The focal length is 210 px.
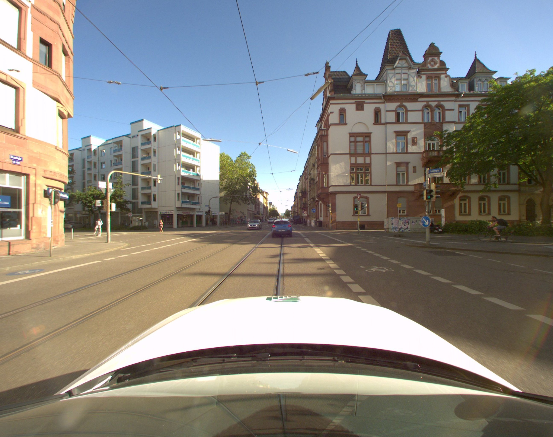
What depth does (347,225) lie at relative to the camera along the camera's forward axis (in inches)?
1039

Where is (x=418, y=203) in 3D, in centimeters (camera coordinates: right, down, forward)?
(1749, -179, 2618)

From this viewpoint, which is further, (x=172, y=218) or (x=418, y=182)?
(x=172, y=218)

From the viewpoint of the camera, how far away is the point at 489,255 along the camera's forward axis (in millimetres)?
8173

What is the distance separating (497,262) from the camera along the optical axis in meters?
7.14

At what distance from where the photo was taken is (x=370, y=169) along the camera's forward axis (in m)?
26.6

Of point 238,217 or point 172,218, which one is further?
point 238,217

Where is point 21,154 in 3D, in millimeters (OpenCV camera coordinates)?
(-11205, -2698, 8969)

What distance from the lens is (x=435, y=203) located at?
26.1m

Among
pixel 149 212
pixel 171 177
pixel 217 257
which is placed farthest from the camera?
pixel 149 212

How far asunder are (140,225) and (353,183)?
36.2 m

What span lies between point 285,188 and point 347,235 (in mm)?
35354

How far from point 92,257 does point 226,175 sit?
44035 mm

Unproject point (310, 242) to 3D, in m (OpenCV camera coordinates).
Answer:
(1.92, 1.54, 13.04)

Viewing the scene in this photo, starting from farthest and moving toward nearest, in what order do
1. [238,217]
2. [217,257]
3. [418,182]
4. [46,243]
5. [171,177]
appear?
[238,217] > [171,177] > [418,182] > [46,243] > [217,257]

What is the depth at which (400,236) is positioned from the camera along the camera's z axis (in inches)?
724

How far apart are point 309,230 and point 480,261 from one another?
20447 mm

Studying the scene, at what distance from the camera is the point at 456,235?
1785 cm

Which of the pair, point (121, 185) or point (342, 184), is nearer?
point (342, 184)

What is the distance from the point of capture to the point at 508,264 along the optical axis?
672 centimetres

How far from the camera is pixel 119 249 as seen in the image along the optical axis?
1141cm

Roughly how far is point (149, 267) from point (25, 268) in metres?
4.22

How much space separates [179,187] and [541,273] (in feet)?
133
